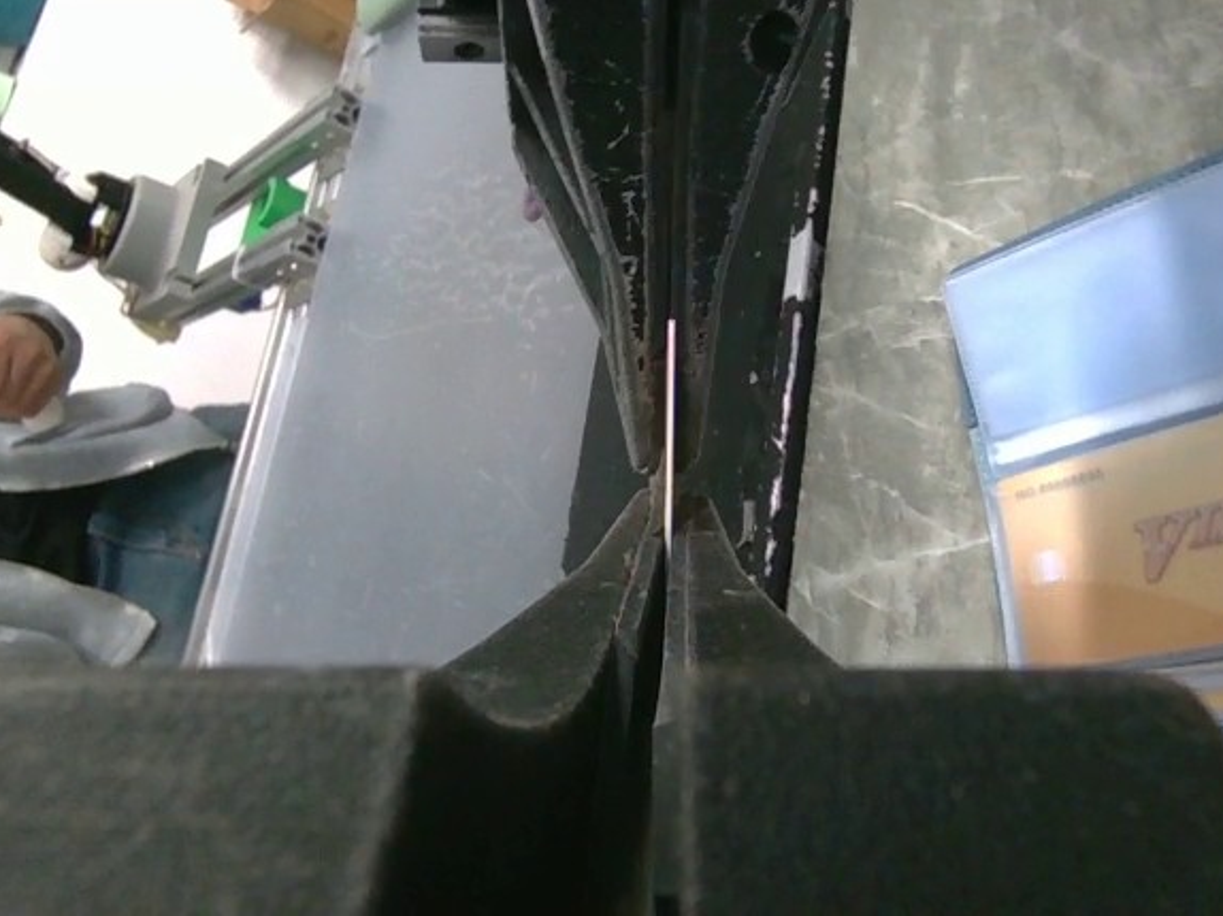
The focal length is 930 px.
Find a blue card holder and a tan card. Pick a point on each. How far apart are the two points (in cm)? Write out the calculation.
Blue card holder: at (1200, 256), depth ≈ 24.2 cm
Tan card: at (1200, 542), depth ≈ 22.3 cm
Gap across the image ≈ 7.3 cm
Depth gap = 24.2 - 22.3 = 1.9 cm
Straight-line distance = √(gap across the image² + depth gap²) = √(7.3² + 1.9²) = 7.5 cm
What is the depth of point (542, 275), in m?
0.49
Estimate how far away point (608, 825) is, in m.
0.06
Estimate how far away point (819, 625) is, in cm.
30.9
